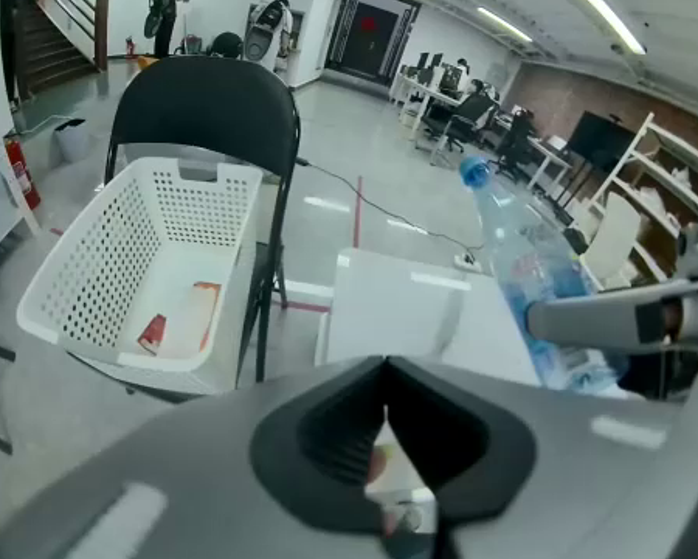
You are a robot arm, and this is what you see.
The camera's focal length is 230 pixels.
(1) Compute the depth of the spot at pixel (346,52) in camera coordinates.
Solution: 4242 mm
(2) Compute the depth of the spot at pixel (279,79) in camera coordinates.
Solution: 337 mm
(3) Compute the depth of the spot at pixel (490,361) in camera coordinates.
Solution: 475 mm
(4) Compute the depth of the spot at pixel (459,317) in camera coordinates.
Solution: 535 mm
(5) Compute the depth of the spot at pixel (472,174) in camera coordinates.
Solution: 199 mm
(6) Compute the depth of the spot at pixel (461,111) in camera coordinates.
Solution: 2083 mm
